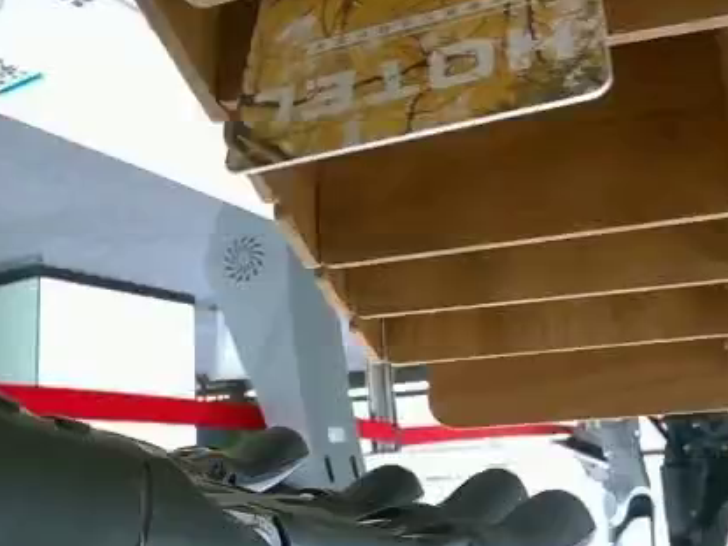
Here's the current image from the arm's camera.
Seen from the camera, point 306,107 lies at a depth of 0.110 metres.
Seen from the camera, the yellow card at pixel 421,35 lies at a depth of 0.108 metres.
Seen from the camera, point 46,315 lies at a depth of 3.318 metres.
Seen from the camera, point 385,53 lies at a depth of 0.110 metres.
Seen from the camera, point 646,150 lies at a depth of 0.170 metres.
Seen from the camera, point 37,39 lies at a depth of 0.212 metres.
